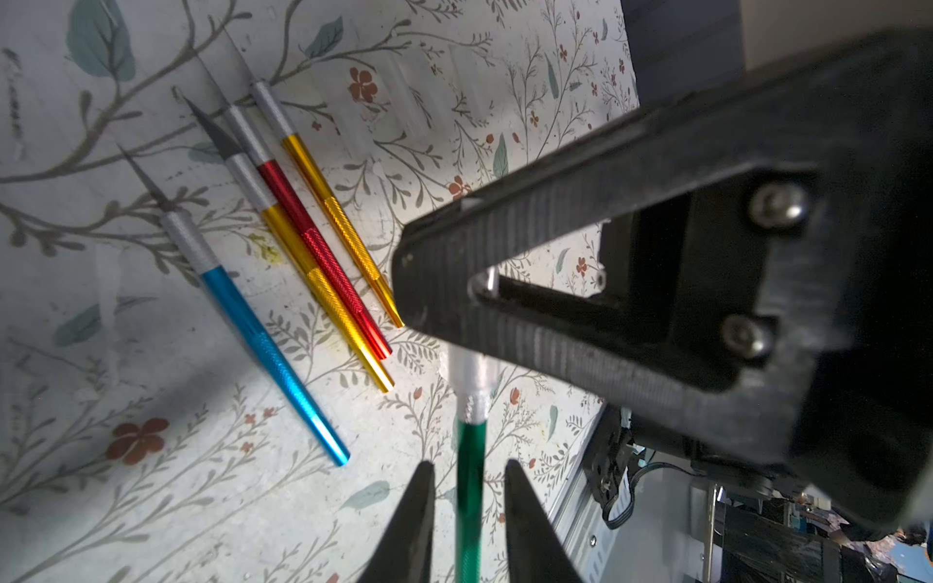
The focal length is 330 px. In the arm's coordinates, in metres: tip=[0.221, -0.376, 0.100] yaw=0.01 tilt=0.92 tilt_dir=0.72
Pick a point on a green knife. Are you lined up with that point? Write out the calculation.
Green knife: at (470, 444)
Spot straight below the gripper: (346, 418)
Offset right in the image ≈ -0.010 m (as if seen from straight overhead; perspective puts the point's pixel right of the landing spot)
Offset up in the image ≈ 0.013 m (as if seen from straight overhead; perspective puts the point's pixel below the landing spot)
Image right, in the arm's axes = (cos(yaw), sin(yaw)) = (cos(0.01), sin(0.01)) = (1.000, 0.010)
Image up, in the arm's axes = (-sin(yaw), cos(yaw)) = (-0.010, 1.000)
Move = offset right · image right + offset up · image up = -0.010 · (1.000, 0.010) + 0.013 · (-0.010, 1.000) = (-0.010, 0.013) m
Goal = tip + move = (0.221, -0.376) + (-0.010, 0.013) = (0.211, -0.363) m
Distance to move = √((-0.010)² + 0.013²) = 0.016 m
Lined up (within 0.02 m)? 0.016 < 0.02, so yes
